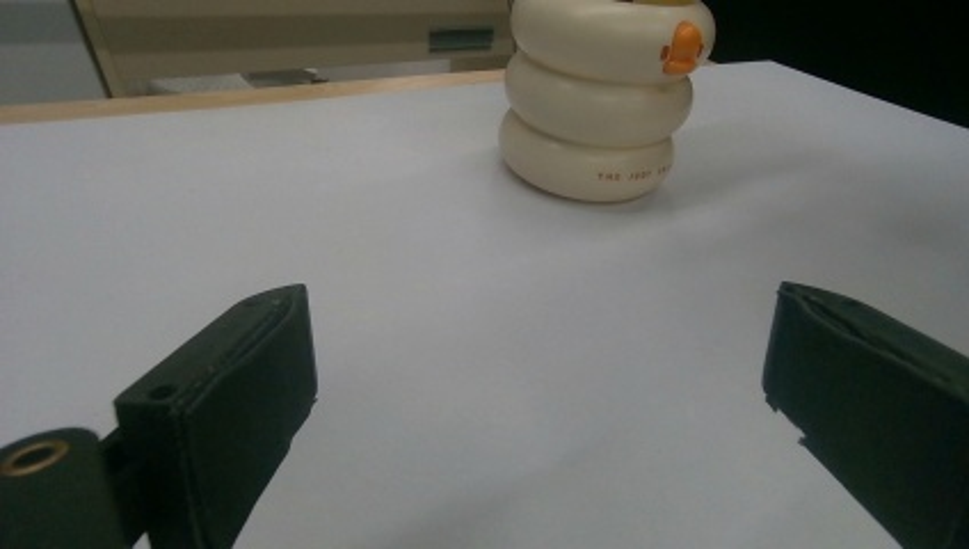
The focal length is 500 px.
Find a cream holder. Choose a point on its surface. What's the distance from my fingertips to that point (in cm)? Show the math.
Where the fingertips would meet: pixel (527, 307), depth ≈ 11.4 cm
Cream holder: pixel (604, 62), depth ≈ 22.8 cm
Forward = object depth − fingertip depth = 22.8 − 11.4 = 11.4 cm
Right of the fingertips ≈ 4.5 cm
Down from the fingertips ≈ -10.5 cm
Total distance = √(forward² + right² + down²) = √(11.4² + 4.5² + (-10.5)²) = 16.1 cm
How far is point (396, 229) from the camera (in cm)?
24.0
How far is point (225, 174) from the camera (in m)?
0.267
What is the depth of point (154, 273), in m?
0.201
